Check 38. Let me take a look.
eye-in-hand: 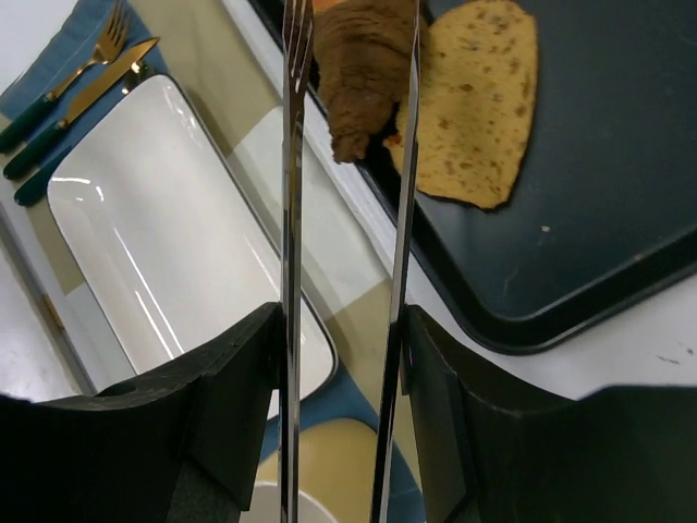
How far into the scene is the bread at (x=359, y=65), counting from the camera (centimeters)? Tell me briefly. 21.8 centimetres, roughly.
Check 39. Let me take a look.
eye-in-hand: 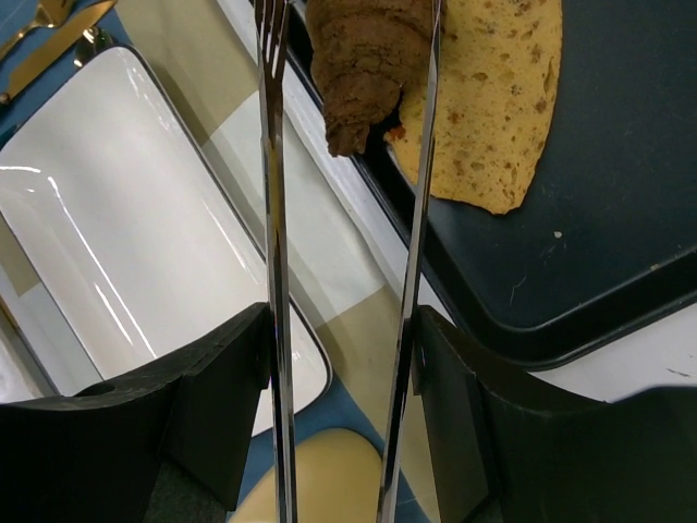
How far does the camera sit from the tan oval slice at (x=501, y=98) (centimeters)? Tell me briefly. Estimated at 21.0 centimetres.
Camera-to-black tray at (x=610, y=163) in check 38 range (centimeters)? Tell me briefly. The depth is 24.0 centimetres.
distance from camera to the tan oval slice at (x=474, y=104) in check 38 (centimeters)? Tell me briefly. Maybe 23.8 centimetres.
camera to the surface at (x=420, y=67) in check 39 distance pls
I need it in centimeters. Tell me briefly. Estimated at 20.7 centimetres.
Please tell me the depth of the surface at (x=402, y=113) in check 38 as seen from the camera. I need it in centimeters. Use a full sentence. The camera is 25.1 centimetres from the surface at (x=402, y=113) in check 38.
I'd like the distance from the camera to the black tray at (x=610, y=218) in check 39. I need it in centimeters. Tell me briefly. 22.6 centimetres or so.
